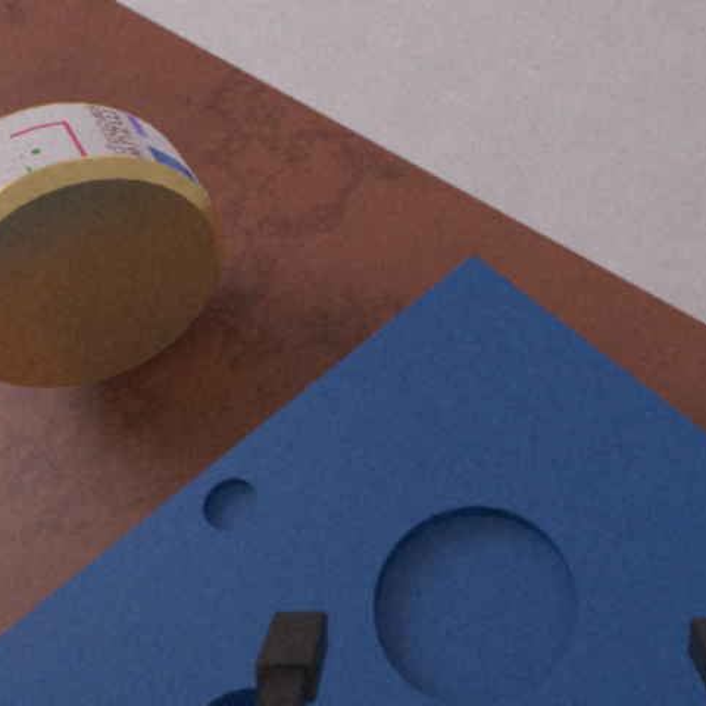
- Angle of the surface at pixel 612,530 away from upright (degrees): 90
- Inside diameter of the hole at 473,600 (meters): 0.042
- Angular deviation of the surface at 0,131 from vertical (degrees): 89
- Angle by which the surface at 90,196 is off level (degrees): 90
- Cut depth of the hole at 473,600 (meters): 0.005
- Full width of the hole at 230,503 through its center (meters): 0.013
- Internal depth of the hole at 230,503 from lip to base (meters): 0.003
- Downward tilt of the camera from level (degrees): 55
